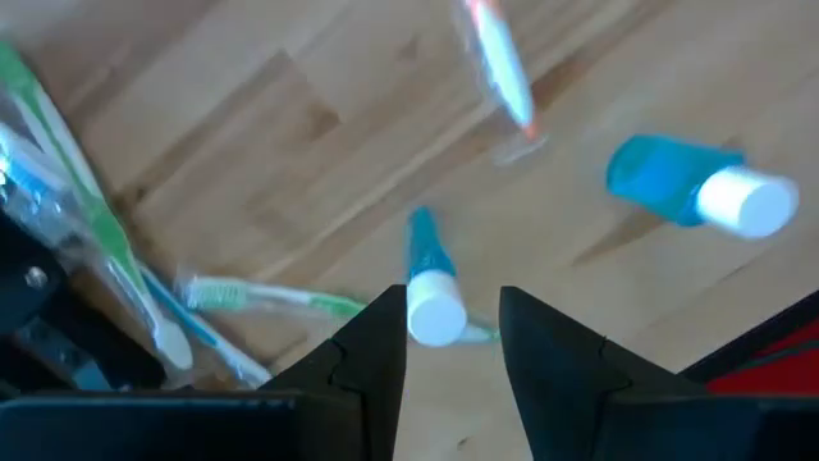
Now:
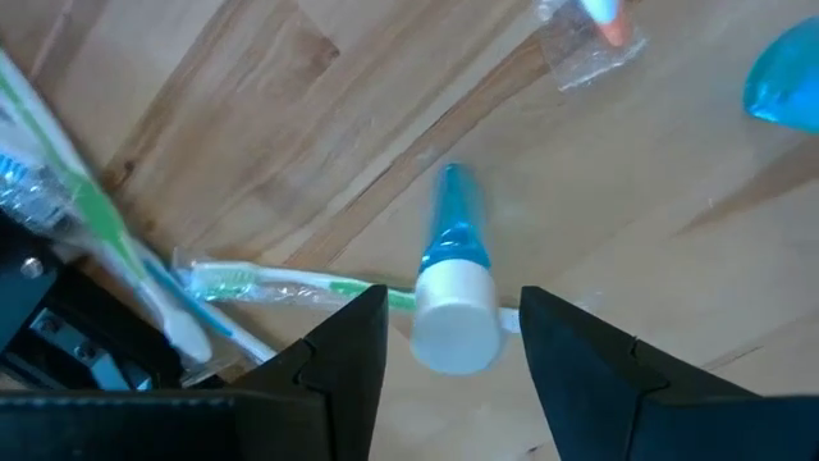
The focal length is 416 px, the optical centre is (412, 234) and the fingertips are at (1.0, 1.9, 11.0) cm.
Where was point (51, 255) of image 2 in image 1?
[58, 267]
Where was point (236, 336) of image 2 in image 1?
[219, 345]
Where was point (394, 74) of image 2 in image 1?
[379, 142]
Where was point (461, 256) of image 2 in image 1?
[440, 271]
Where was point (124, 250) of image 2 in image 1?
[129, 264]
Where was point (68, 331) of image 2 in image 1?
[56, 338]
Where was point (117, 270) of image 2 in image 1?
[116, 283]
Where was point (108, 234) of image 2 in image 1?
[114, 250]
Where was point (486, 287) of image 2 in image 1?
[456, 292]
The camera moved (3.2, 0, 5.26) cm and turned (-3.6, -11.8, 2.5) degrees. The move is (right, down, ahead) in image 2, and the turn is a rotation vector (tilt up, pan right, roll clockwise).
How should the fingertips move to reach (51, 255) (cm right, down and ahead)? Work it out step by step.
Match in image 1: (58, 267)
Lens distortion: small
Corrected for the turn = (58, 267) rotated by (3.6, 11.8, -2.5) degrees = (187, 250)
Disparity in x = 187 - 51 = 136 px
Pixels from centre = 187 - 412 = -225 px
Depth = (focal length × move right - pixels from centre × move ahead) / disparity = (416 × 3.2 - (-225) × 5.26) / 136 = (1331.2 - (-1183.5)) / 136 = 2514.7 / 136 = 18.5 cm
Right of the camera ≈ -16.3 cm
Down from the camera ≈ 1.0 cm
From the fingertips = (right, down, depth) - fingertips = (-16.3, 1.0, 18.5) - (1.0, 1.9, 11.0) = (-17.3, -0.9, 7.5) cm
If I closed now, would that point be between the fingertips? no
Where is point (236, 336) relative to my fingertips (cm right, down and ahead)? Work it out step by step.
Match in image 1: (219, 345)
Lens distortion: small
Corrected for the turn = (219, 345) rotated by (3.6, 11.8, -2.5) degrees = (321, 317)
Disparity in x = 321 - 236 = 85 px
Pixels from centre = 321 - 412 = -91 px
Depth = (focal length × move right - pixels from centre × move ahead) / disparity = (416 × 3.2 - (-91) × 5.26) / 85 = (1331.2 - (-478.66)) / 85 = 1809.86 / 85 = 21.3 cm
Right of the camera = (x - centre x) × depth / focal length = (236 - 412) × 21.3 / 416 = -9.0 cm
Down from the camera = (y - centre y) × depth / focal length = (336 - 234) × 21.3 / 416 = 5.2 cm
From the fingertips = (right, down, depth) - fingertips = (-9.0, 5.2, 21.3) - (1.0, 1.9, 11.0) = (-10.0, 3.3, 10.3) cm
If I closed now, would that point be between the fingertips? no
